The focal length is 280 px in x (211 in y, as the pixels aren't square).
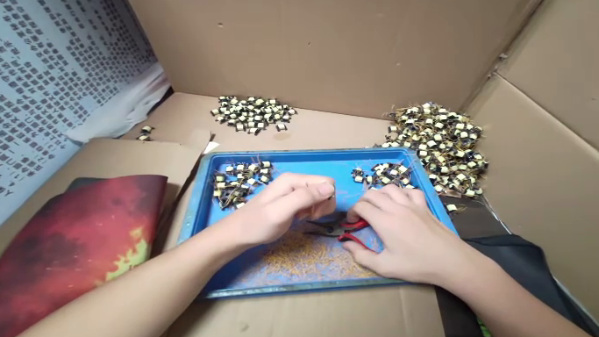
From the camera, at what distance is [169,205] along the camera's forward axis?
1.342 feet

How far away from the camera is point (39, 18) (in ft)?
1.154

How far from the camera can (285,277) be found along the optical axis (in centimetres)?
35.1

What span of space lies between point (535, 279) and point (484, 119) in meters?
0.287

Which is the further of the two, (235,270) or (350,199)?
(350,199)

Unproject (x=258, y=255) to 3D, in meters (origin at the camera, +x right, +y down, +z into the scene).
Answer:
(-0.047, 0.133, 0.365)

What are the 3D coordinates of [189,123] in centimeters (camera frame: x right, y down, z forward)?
(-20.3, -11.2, 52.0)

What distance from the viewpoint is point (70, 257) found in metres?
0.336

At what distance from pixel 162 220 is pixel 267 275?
165 millimetres

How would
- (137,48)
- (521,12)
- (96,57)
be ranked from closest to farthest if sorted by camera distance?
(521,12) → (96,57) → (137,48)

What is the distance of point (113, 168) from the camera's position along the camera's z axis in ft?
1.432

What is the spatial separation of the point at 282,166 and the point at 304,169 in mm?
36

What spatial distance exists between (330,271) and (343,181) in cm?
15.7

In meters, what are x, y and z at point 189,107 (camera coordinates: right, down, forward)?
(-0.219, -0.162, 0.553)

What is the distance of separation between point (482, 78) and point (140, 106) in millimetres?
610

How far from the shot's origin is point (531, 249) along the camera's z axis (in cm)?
36.8

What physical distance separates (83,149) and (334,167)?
0.405m

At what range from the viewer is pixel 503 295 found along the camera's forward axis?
0.278m

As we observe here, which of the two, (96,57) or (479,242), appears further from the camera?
(96,57)

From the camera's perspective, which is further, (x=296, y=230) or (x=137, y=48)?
(x=137, y=48)

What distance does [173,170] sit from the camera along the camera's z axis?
43.1 centimetres

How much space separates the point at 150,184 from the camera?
1.202 ft

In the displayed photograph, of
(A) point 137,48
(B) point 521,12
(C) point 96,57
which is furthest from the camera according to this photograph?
(A) point 137,48
